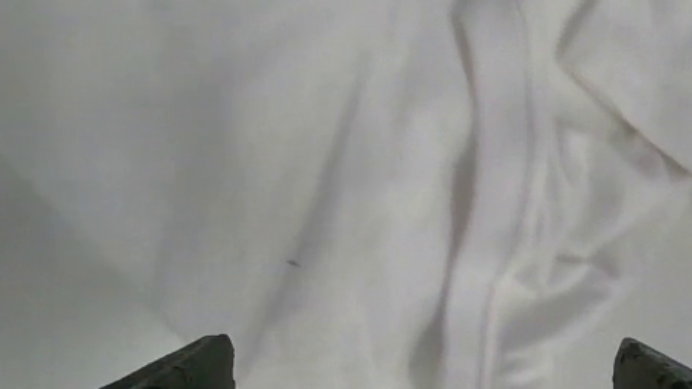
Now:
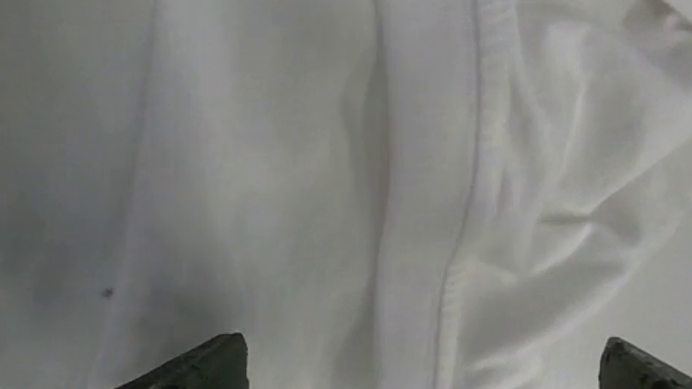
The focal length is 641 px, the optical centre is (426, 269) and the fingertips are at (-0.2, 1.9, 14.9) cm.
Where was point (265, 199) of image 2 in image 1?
[390, 221]
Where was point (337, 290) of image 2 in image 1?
[424, 288]
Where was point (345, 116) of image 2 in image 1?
[446, 173]
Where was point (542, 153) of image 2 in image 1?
[562, 208]
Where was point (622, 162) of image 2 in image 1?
[609, 224]
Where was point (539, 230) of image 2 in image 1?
[555, 264]
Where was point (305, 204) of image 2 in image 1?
[413, 226]
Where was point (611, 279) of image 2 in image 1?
[599, 307]
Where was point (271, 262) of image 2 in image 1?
[386, 264]
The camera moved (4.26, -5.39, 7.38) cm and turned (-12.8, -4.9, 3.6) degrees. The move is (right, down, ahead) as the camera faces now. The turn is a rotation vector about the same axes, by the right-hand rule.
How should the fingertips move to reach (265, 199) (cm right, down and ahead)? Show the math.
Match in image 1: (390, 221)
Lens distortion: small
Corrected for the turn = (390, 221) rotated by (12.8, 4.9, -3.6) degrees = (437, 73)
Shift in x = 437 - 265 = 172 px
Pixels from centre = 437 - 426 = 11 px
Depth = (focal length · move right - pixels from centre · move ahead) / shift = (641 · 4.26 - 11 · 7.38) / 172 = (2730.66 - 81.18) / 172 = 2649.48 / 172 = 15.4 cm
Right of the camera = (x - centre x) · depth / focal length = (265 - 426) · 15.4 / 641 = -3.9 cm
Down from the camera = (y - centre y) · depth / focal length = (199 - 269) · 15.4 / 641 = -1.7 cm
From the fingertips = (right, down, depth) - fingertips = (-3.9, -1.7, 15.4) - (-0.2, 1.9, 14.9) = (-3.7, -3.6, 0.5) cm
If I closed now, would that point be between the fingertips? no
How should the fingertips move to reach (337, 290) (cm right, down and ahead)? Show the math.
Match in image 1: (424, 288)
Lens distortion: small
Corrected for the turn = (424, 288) rotated by (12.8, 4.9, -3.6) degrees = (476, 141)
Shift in y = 141 - 290 = -149 px
Pixels from centre = 141 - 269 = -128 px
Depth = (focal length · move down - pixels from centre · move ahead) / shift = (641 · (-5.39) - (-128) · 7.38) / (-149) = (-3454.99 - (-944.64)) / (-149) = -2510.35 / (-149) = 16.8 cm
Right of the camera = (x - centre x) · depth / focal length = (337 - 426) · 16.8 / 641 = -2.3 cm
Down from the camera = (y - centre y) · depth / focal length = (290 - 269) · 16.8 / 641 = 0.6 cm
From the fingertips = (right, down, depth) - fingertips = (-2.3, 0.6, 16.8) - (-0.2, 1.9, 14.9) = (-2.1, -1.3, 1.9) cm
If I closed now, would that point be between the fingertips? no
